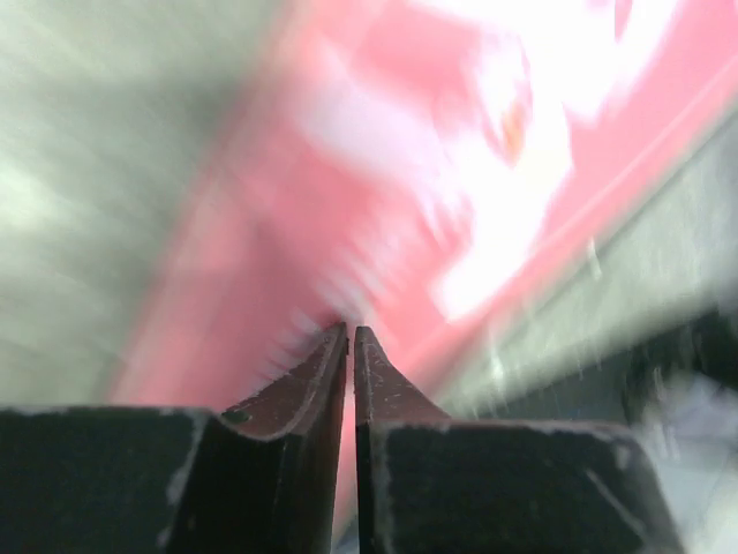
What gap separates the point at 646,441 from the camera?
1.349 feet

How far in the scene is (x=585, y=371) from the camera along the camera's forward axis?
317mm

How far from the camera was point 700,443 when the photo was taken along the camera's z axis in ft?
1.653

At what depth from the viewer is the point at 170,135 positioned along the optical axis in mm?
137

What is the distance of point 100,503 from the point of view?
0.030 metres

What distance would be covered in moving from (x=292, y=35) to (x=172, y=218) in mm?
71

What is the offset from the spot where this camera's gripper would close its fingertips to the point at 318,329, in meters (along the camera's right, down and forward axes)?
(-0.014, 0.002, 0.032)

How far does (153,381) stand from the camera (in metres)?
0.161

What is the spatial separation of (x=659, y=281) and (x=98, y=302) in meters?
0.352

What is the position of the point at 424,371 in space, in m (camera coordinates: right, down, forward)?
(0.029, 0.046, 0.229)

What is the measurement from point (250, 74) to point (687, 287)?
14.61 inches

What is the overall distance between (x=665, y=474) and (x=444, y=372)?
15.90 inches

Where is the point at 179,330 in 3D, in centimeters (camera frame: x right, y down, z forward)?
(-6.7, 1.8, 15.9)

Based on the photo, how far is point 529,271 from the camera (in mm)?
245

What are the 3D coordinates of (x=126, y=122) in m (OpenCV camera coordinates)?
(-0.070, -0.045, 0.130)

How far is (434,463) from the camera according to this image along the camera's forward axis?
32 millimetres

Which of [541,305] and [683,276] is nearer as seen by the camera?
[541,305]

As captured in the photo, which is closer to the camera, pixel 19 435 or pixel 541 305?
pixel 19 435

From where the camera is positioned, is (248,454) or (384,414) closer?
(248,454)

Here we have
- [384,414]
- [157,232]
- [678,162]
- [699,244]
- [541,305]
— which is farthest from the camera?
[699,244]

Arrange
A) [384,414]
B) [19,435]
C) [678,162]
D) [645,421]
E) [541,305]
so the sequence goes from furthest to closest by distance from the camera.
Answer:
[645,421], [678,162], [541,305], [384,414], [19,435]

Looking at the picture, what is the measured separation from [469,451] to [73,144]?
0.454ft

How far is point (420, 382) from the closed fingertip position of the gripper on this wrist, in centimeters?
9.3

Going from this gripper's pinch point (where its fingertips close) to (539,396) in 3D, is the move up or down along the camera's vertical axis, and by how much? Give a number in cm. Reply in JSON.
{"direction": "down", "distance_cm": 5.9}

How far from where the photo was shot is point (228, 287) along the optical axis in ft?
0.532

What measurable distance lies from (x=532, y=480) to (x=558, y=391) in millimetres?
308

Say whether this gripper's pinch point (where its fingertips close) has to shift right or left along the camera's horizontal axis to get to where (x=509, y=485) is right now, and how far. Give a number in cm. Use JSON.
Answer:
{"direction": "right", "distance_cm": 1.6}
